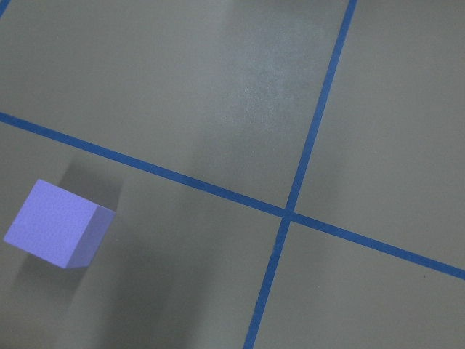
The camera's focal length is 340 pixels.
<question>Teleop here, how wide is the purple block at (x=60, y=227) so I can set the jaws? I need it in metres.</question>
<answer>Something like 0.080 m.</answer>
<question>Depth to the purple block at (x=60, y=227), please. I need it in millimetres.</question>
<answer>That's 299 mm.</answer>
